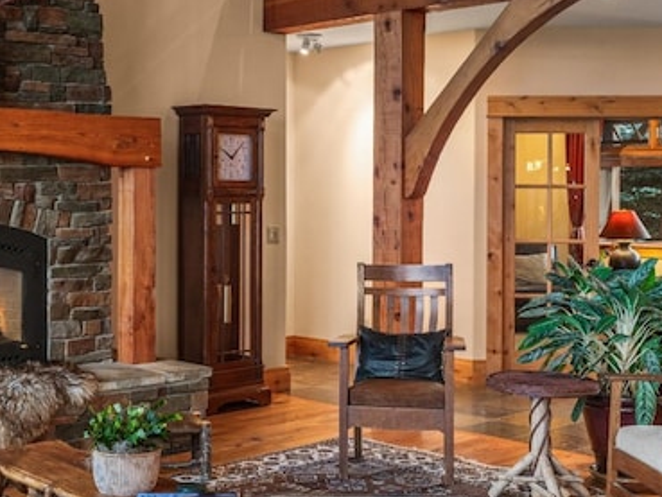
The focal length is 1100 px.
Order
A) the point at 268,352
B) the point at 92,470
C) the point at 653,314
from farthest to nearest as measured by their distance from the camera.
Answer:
the point at 268,352 → the point at 653,314 → the point at 92,470

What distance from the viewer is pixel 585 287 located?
5.14m

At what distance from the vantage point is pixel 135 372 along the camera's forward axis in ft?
18.7

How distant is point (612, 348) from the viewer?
5053mm

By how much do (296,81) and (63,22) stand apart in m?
3.91

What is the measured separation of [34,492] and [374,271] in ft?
8.47

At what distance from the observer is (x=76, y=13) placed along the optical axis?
5833 millimetres

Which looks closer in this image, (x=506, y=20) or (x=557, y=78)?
(x=506, y=20)

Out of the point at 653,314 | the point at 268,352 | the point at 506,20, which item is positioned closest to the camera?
the point at 653,314

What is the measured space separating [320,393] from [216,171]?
1.84 m

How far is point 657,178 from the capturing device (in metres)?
9.24

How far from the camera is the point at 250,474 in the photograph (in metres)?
5.19

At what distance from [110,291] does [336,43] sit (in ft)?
12.1

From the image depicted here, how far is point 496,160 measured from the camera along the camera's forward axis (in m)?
8.25

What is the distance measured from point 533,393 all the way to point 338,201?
191 inches

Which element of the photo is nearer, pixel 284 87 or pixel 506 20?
pixel 506 20

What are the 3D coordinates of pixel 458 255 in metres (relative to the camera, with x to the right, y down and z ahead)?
(0.96, 0.06, 8.40)

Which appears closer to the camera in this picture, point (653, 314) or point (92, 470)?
point (92, 470)

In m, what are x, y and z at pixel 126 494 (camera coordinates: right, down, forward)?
(-0.60, 0.72, 3.18)

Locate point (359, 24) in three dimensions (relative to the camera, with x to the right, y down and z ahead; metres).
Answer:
(0.19, -1.49, 7.38)

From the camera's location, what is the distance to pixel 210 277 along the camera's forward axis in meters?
6.62

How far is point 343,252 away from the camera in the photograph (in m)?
9.25

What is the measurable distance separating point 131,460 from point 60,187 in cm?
289
